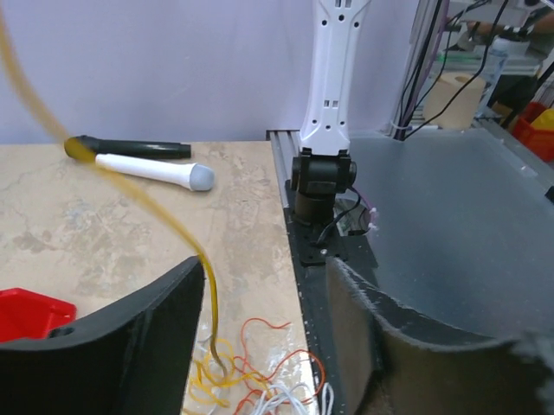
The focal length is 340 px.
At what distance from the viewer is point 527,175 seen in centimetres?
69.8

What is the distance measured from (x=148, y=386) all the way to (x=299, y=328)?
1.176 ft

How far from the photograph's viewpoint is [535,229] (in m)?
0.572

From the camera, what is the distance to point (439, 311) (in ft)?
1.443

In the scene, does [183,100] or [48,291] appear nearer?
[48,291]

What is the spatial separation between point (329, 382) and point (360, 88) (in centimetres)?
59.0

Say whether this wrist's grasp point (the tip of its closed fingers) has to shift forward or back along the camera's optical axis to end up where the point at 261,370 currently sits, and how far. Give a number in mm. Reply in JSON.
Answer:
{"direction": "forward", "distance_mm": 233}

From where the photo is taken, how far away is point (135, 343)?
76mm

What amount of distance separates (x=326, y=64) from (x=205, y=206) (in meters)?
0.315

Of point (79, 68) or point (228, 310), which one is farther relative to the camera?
point (79, 68)

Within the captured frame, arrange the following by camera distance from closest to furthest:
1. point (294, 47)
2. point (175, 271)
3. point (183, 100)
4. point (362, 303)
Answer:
point (362, 303)
point (175, 271)
point (294, 47)
point (183, 100)

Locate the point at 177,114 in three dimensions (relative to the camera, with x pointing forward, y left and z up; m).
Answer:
(0.720, 0.224, 0.205)

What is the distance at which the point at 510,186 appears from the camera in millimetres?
664

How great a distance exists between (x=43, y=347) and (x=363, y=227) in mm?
526

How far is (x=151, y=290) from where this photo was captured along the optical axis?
0.103 m

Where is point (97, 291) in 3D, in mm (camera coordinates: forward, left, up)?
(444, 246, -108)

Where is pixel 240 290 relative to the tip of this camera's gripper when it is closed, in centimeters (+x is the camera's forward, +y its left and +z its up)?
(31.1, 4.9, -8.4)

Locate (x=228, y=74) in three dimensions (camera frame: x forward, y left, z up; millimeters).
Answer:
(680, 108, 274)

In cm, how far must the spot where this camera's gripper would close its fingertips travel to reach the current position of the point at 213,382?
28.3

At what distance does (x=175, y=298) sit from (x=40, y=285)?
0.455 metres

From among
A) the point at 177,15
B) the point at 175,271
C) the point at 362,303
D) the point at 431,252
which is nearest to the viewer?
the point at 362,303

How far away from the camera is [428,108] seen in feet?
2.725

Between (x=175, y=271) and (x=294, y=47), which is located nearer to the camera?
(x=175, y=271)

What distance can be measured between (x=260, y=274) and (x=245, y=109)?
40.1 centimetres

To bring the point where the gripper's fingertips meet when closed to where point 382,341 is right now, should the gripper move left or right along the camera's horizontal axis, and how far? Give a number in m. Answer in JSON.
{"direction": "right", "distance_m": 0.029}

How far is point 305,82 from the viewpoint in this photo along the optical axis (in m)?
0.710

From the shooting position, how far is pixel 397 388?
0.060 metres
